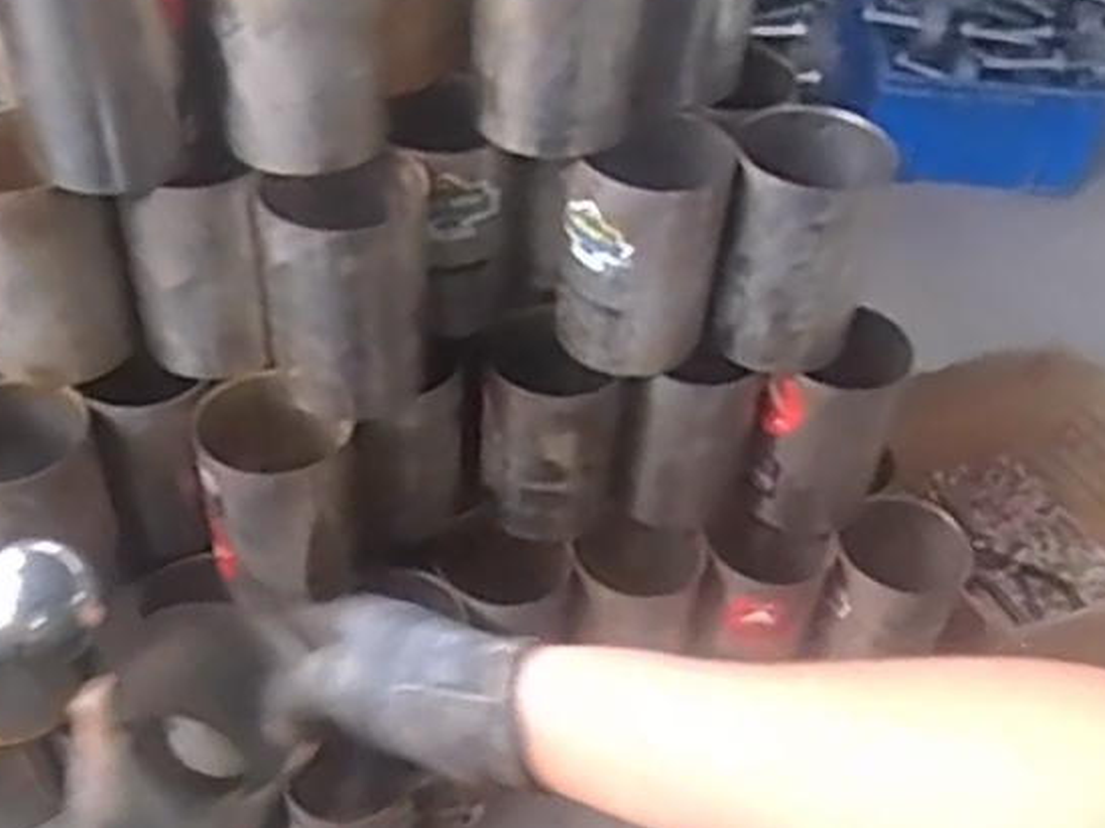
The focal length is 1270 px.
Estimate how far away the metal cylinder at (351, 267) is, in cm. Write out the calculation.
Edge pixels: (385, 148), (385, 418)
True size ≈ 15.6 cm
Apparent size = 418 - 148 = 270 px
Distance from the camera = focal length · true size / apparent size = 1270 · 15.6 / 270 = 73.4 cm
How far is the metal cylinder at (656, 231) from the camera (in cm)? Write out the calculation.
Edge pixels: (667, 116), (618, 379)
True size ≈ 16.2 cm
Apparent size = √((667 - 618)² + (379 - 116)²) = 268 px
Distance from the camera = focal length · true size / apparent size = 1270 · 16.2 / 268 = 76.8 cm
